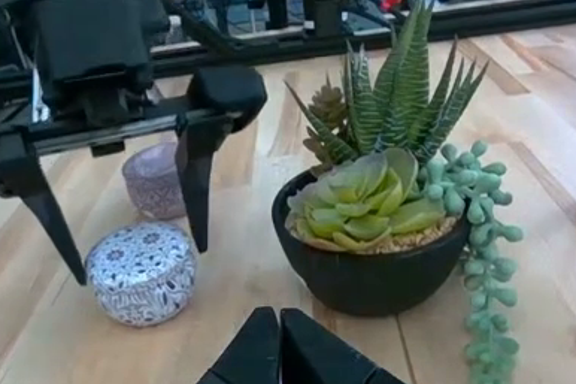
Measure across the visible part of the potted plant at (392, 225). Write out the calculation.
Actual span: about 10.9 cm
Edge pixels: (283, 249), (511, 200)
Apparent span = sqrt((511 - 283)^2 + (249 - 200)^2) = 233 px
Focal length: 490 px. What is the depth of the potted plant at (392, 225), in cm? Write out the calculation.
Depth = focal length * actual span / apparent span = 490 * 10.9 / 233 = 22.9 cm
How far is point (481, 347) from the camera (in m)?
0.227
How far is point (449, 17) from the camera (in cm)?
63.2
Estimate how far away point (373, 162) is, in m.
0.235
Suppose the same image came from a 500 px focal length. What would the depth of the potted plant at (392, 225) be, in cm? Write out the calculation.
Depth = focal length * actual span / apparent span = 500 * 10.9 / 233 = 23.4 cm
